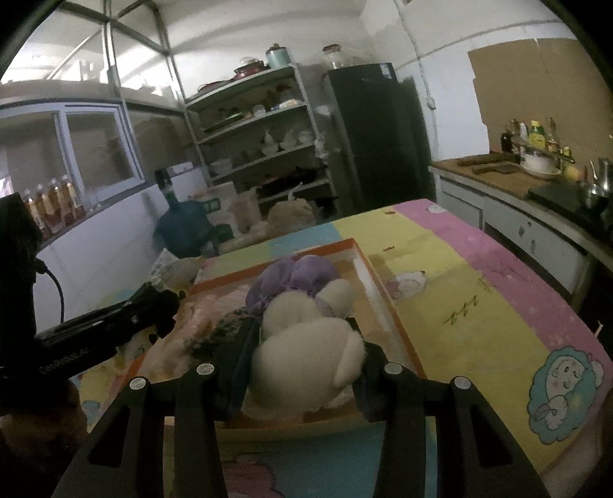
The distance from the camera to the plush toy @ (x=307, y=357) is 3in.
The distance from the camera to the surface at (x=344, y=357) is 3in.
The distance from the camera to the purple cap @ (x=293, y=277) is 5in.
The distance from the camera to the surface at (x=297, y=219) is 45in.
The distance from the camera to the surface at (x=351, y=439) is 5in.
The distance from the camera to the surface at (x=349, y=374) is 3in.
